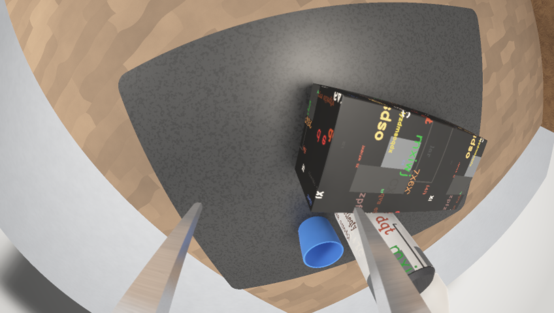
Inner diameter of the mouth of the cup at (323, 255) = 4 cm
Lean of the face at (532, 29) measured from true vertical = 90 deg
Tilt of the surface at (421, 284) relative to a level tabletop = 0 deg
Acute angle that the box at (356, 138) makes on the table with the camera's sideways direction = 10 deg
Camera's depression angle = 65 deg
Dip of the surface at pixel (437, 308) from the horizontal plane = 66 deg
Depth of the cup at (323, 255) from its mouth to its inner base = 4 cm
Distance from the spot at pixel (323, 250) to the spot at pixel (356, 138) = 17 cm
